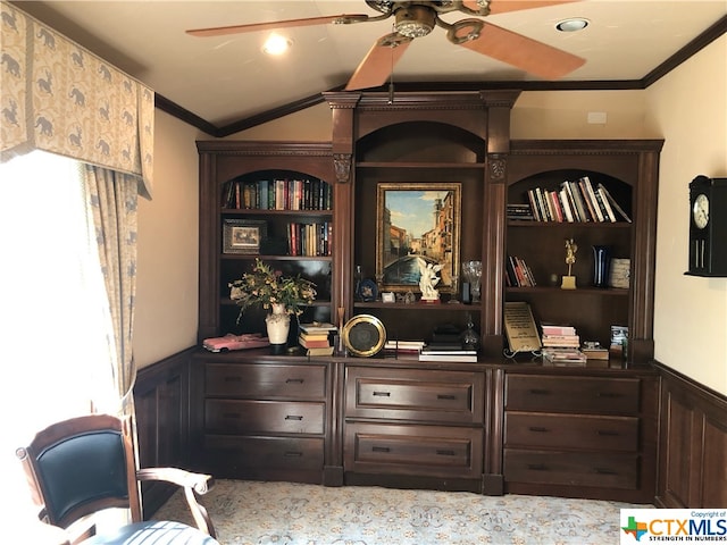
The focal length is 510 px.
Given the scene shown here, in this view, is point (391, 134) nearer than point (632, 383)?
No

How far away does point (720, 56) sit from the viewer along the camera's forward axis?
98.9 inches

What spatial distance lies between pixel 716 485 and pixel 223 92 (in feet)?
11.3

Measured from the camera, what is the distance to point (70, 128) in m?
1.92

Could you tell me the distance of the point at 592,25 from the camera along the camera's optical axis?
8.63 ft

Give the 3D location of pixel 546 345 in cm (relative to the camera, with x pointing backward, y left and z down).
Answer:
(-336, -120, 48)

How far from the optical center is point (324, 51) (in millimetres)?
3016

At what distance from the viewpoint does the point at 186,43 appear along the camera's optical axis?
2506mm

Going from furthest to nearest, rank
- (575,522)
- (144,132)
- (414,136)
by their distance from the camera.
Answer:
(414,136), (575,522), (144,132)

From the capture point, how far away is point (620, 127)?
3535 mm

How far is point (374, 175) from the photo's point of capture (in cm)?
371

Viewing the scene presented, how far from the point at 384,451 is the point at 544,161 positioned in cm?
212

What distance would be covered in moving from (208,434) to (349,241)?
5.18 feet

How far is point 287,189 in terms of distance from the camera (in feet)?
11.6

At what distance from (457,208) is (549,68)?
186 cm

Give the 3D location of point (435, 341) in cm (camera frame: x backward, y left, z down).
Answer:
(-339, -48, 45)

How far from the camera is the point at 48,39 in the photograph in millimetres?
1800

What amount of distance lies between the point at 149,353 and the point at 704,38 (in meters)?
3.42

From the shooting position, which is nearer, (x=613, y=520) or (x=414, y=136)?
(x=613, y=520)

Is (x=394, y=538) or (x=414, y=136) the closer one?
(x=394, y=538)

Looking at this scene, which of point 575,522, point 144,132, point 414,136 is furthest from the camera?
point 414,136

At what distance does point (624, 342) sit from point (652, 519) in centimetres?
113

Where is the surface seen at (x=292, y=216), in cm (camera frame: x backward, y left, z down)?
(-378, 52, -42)
